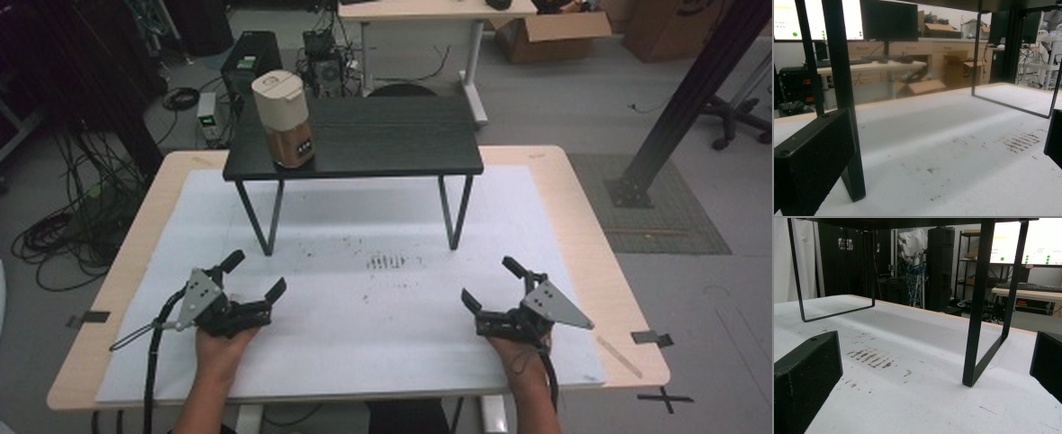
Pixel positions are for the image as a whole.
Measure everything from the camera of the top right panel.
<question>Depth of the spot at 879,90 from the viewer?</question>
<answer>73.7 in</answer>
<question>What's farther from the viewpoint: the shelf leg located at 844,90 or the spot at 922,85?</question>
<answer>the spot at 922,85</answer>
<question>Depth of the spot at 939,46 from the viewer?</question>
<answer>113.5 in</answer>
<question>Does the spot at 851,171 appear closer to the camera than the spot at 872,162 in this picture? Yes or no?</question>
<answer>yes</answer>
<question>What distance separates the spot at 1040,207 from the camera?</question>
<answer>6.5 in</answer>
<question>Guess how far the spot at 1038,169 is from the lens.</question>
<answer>8.4 in</answer>
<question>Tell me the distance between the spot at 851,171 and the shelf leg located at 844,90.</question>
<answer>2.8 in</answer>
